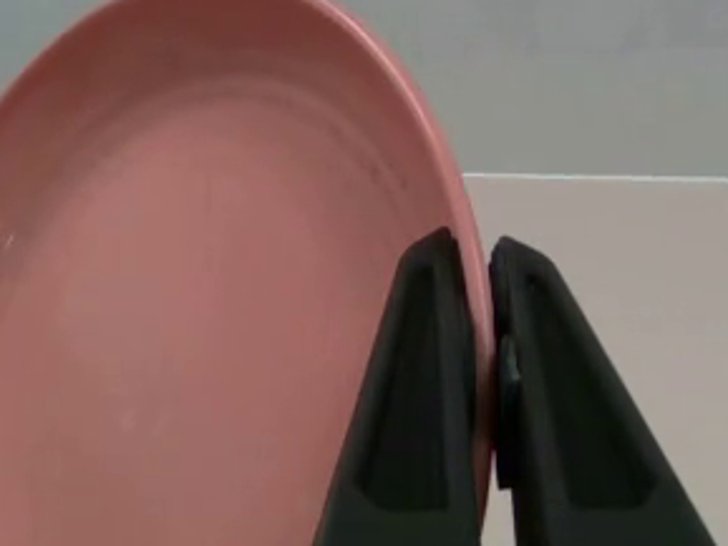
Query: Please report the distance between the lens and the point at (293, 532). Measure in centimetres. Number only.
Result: 14.4
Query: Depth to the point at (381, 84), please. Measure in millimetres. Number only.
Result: 130
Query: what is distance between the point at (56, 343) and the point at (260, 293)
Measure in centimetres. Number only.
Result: 5.6
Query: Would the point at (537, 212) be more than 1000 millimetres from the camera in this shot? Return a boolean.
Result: false
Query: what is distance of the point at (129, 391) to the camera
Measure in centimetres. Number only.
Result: 17.3
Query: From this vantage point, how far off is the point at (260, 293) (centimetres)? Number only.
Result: 15.7
